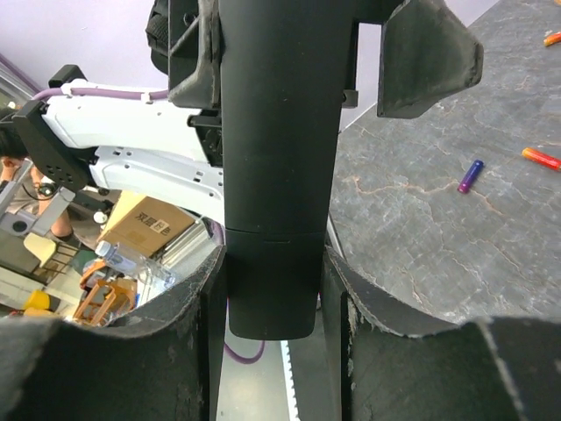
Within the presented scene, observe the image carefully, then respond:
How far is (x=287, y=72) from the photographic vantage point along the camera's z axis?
10.0 centimetres

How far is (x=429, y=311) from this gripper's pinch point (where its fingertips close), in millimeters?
272

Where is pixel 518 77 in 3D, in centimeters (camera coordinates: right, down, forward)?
(30.9, -17.2, 43.7)

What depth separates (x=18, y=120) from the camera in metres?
0.351

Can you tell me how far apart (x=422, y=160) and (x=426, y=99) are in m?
0.367

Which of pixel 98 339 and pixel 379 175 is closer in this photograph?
pixel 98 339

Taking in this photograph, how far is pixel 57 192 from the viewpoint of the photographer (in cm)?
68.7

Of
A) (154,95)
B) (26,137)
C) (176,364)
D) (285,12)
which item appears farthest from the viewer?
(26,137)

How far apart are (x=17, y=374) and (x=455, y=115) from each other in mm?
545

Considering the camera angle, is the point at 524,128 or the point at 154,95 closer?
the point at 154,95

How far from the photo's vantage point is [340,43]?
0.101 metres

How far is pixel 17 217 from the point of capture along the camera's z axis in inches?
26.58

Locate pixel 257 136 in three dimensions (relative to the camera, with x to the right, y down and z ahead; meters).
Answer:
(-0.007, -0.024, 0.109)

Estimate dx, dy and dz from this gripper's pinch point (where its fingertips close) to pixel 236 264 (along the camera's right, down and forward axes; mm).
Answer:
(-14, 2, -18)

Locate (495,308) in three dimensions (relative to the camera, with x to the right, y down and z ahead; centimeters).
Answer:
(19.9, 8.9, 31.1)

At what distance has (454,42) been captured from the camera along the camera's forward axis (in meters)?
0.116

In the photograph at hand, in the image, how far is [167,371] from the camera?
2.33 inches

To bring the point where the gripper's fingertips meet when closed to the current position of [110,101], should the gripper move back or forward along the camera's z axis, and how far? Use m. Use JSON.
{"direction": "forward", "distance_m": 0.192}

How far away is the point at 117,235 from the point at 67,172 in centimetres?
56.5

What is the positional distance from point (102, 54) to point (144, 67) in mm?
73

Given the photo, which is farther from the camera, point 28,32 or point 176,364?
point 28,32

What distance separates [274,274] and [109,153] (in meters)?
0.358

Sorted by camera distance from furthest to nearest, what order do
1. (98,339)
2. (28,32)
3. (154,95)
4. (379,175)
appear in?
1. (28,32)
2. (379,175)
3. (154,95)
4. (98,339)

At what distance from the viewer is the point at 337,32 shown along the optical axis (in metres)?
0.099

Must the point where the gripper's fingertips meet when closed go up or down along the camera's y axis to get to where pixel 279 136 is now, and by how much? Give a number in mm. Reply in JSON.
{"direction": "up", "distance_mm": 42}

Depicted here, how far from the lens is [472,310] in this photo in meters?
0.324
